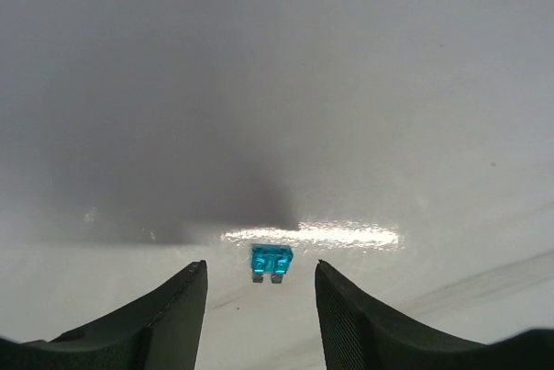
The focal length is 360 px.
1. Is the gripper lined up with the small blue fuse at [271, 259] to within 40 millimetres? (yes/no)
Yes
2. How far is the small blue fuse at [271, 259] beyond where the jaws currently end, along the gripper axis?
1.3 centimetres
